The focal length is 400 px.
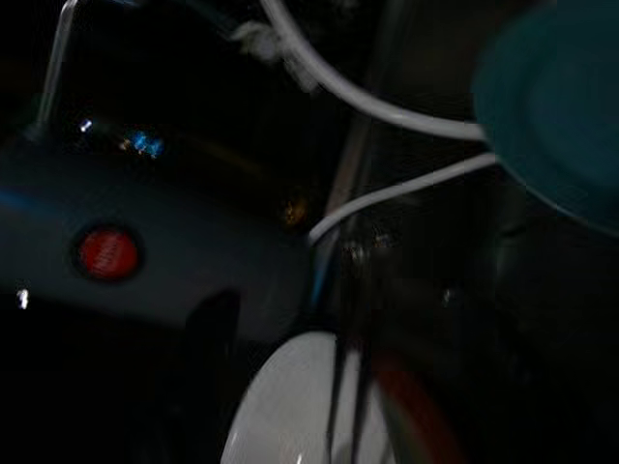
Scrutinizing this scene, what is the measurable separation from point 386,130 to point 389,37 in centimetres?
10.9

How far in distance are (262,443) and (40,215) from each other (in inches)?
8.65

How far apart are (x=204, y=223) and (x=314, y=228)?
0.114 meters

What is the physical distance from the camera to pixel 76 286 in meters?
0.281

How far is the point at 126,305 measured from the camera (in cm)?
29.8

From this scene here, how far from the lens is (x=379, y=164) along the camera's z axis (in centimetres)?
40.4

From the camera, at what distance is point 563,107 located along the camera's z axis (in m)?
0.268

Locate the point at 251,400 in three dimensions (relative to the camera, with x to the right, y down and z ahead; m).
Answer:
(-0.044, 0.124, 0.285)

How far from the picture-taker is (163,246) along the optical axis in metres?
0.297

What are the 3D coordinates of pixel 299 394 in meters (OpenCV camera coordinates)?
(-0.010, 0.119, 0.283)

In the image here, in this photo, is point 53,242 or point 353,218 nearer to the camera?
point 53,242

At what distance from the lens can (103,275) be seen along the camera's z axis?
11.12 inches

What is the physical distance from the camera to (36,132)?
0.906 feet

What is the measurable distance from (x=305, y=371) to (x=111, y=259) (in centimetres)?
16.1

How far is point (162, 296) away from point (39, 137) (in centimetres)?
14.2

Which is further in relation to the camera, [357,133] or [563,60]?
[357,133]

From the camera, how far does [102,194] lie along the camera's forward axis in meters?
0.283

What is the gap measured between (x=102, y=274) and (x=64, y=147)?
96mm

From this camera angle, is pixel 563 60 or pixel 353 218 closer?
pixel 563 60

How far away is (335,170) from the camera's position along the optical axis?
16.35 inches

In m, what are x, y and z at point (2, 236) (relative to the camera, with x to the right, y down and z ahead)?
(-0.201, 0.004, 0.253)
